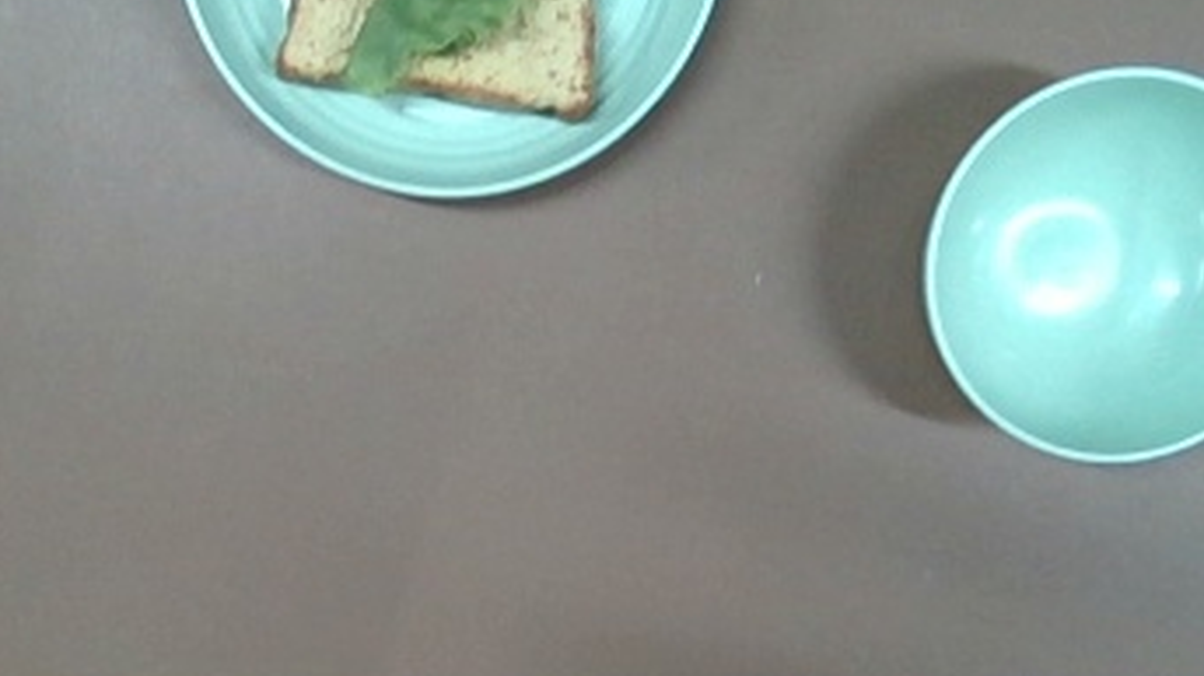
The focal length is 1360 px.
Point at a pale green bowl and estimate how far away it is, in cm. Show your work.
Location: (1121, 271)
Endpoints: (1121, 68), (1121, 460)
Apparent size = 460 − 68 = 392 px
Actual size ≈ 13.5 cm
Depth = focal length × actual size ÷ apparent size = 1360 × 13.5 ÷ 392 = 46.8 cm
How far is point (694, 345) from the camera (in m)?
0.526
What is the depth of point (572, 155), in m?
0.492
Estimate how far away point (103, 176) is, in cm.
52.2
